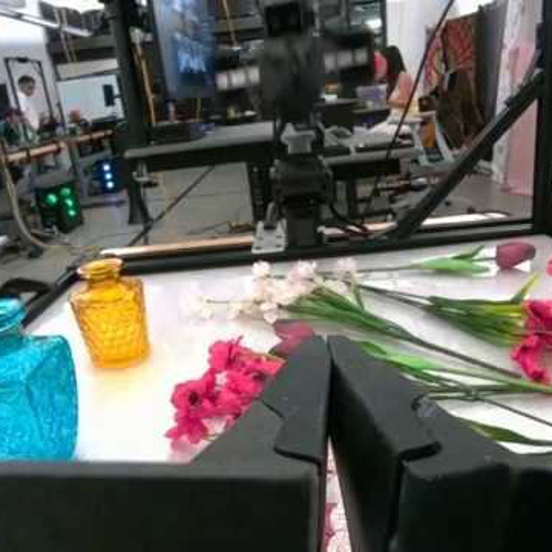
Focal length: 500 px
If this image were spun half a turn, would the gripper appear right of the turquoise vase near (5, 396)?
No
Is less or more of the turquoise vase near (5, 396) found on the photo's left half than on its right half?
More
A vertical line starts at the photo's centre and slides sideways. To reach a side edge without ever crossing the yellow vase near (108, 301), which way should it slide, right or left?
Right
